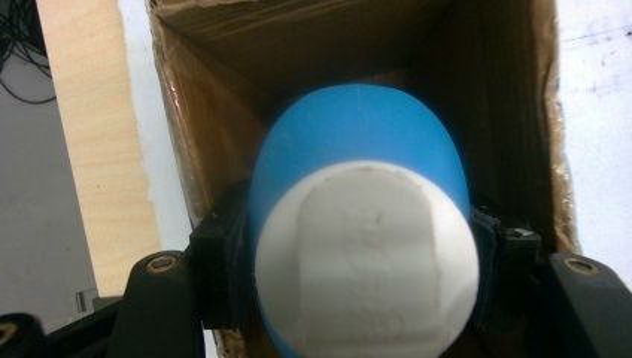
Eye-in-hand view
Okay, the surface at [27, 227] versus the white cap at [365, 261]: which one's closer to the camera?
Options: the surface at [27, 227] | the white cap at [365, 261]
the white cap at [365, 261]
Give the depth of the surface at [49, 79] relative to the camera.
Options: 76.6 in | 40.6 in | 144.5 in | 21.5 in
40.6 in
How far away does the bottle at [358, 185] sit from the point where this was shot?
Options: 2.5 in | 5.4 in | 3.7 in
2.5 in
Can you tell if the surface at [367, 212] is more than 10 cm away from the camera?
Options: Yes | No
No
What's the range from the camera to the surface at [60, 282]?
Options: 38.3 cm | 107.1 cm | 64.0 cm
107.1 cm
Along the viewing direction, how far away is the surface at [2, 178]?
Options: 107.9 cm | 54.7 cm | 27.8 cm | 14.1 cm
107.9 cm
